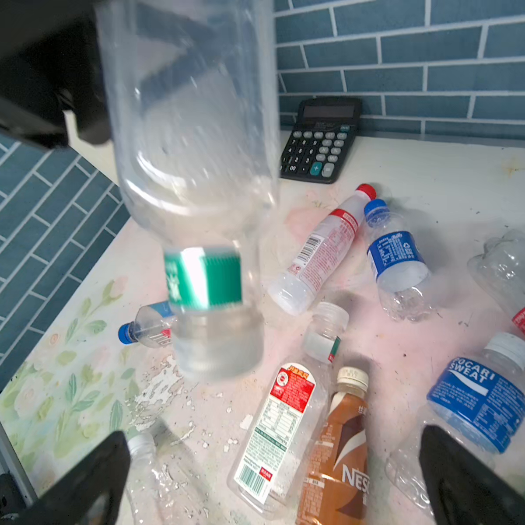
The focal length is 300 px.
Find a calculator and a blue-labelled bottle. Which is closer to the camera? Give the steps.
Calculator: pixel (320, 141), depth ~ 51.2 cm
Blue-labelled bottle: pixel (401, 272), depth ~ 31.7 cm
Compare the depths: 31.7 < 51.2
Closer to the camera: blue-labelled bottle
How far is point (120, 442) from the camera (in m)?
0.089
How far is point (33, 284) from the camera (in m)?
0.609
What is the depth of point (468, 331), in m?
0.321
